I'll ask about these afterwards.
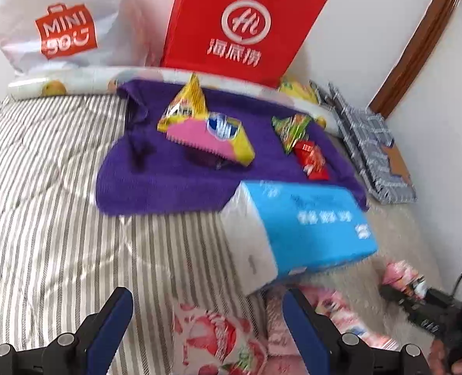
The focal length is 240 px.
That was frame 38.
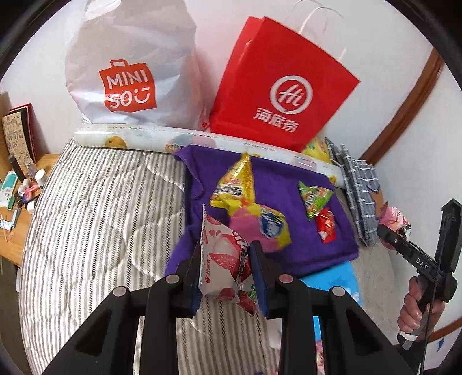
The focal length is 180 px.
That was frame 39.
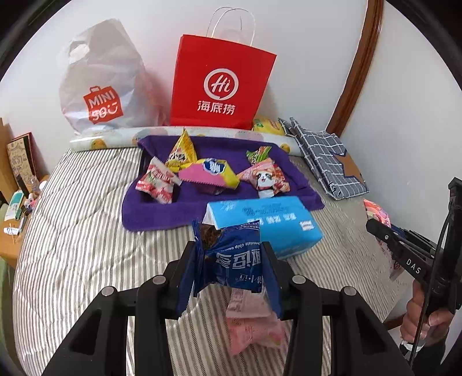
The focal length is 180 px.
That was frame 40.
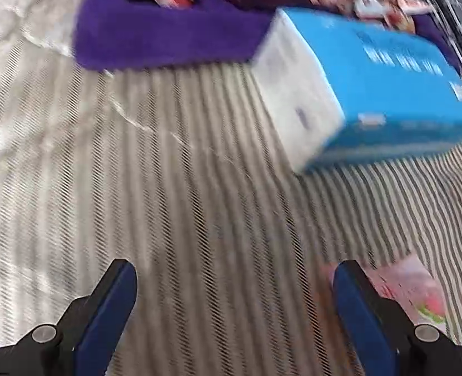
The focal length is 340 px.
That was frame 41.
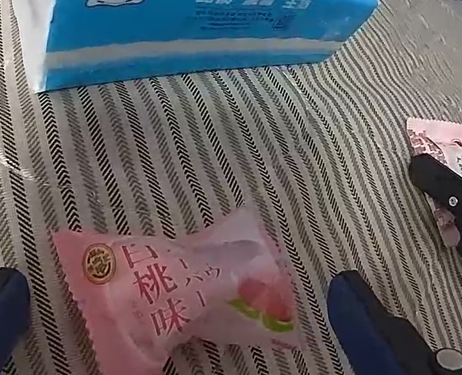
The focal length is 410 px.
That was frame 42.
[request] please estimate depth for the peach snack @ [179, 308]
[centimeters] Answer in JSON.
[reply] {"value_cm": 10.5}
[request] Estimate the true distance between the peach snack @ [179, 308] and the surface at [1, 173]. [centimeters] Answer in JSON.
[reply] {"value_cm": 7.4}
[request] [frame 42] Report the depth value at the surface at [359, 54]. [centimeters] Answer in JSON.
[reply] {"value_cm": 25.7}
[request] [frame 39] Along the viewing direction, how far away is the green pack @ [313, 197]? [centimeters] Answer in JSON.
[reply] {"value_cm": 31.7}
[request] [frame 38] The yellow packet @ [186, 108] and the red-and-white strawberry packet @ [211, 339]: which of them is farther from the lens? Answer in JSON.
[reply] {"value": "yellow packet"}
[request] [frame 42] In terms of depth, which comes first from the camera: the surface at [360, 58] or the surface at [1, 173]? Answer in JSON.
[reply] {"value": "surface at [1, 173]"}
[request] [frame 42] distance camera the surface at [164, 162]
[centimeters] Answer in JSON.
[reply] {"value_cm": 15.3}
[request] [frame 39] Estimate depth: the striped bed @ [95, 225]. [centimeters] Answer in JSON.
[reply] {"value_cm": 18.4}
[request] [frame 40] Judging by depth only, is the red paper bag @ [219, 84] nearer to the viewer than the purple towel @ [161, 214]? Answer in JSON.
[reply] {"value": false}
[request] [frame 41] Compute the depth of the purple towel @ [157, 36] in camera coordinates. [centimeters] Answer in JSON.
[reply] {"value_cm": 19.0}
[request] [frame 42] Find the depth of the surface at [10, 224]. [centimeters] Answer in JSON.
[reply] {"value_cm": 11.7}
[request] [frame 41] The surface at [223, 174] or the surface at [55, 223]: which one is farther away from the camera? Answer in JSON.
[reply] {"value": "surface at [223, 174]"}
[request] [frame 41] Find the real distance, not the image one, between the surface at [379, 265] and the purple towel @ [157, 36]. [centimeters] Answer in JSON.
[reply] {"value_cm": 19.0}
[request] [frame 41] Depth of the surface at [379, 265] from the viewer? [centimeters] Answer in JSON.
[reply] {"value_cm": 18.3}
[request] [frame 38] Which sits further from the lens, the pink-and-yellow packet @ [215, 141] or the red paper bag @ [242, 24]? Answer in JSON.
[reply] {"value": "red paper bag"}
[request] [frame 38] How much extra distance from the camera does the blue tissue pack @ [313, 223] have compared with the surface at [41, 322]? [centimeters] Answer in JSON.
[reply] {"value_cm": 8.7}
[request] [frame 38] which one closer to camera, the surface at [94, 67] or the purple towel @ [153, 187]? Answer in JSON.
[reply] {"value": "purple towel @ [153, 187]"}
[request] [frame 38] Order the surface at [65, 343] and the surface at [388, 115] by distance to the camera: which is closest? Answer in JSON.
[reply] {"value": "surface at [65, 343]"}
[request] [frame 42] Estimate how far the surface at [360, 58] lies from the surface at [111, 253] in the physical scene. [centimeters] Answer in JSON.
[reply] {"value_cm": 21.6}
